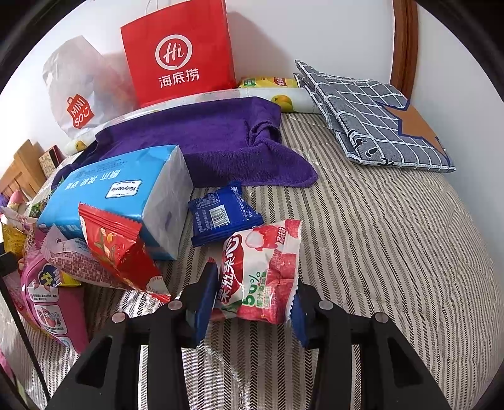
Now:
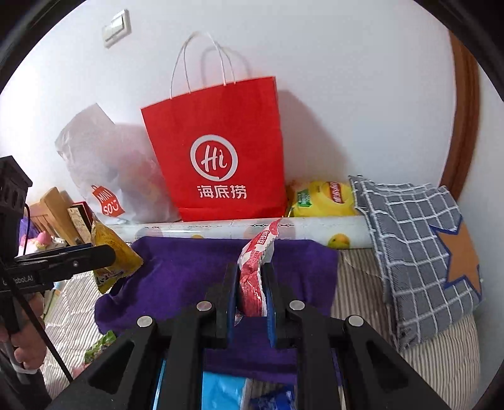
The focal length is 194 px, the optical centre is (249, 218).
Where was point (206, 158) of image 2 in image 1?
[167, 53]
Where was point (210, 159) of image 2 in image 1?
[170, 53]
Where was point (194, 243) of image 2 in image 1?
[152, 117]
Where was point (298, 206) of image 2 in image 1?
[244, 86]
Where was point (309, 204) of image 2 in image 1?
[254, 84]
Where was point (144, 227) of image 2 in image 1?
[110, 121]
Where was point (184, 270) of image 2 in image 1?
[141, 139]
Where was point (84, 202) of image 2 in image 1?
[55, 145]
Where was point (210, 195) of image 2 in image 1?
[169, 83]
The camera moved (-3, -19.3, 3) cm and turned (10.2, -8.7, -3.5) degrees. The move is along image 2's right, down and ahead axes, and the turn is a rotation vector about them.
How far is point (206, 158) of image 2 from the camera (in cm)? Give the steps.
Match in image 1: (167, 53)
Lens distortion: too large to triangulate
Depth: about 30.6 cm
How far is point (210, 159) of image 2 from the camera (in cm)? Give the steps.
Match in image 1: (170, 53)
Lens distortion: too large to triangulate
Depth: about 30.6 cm
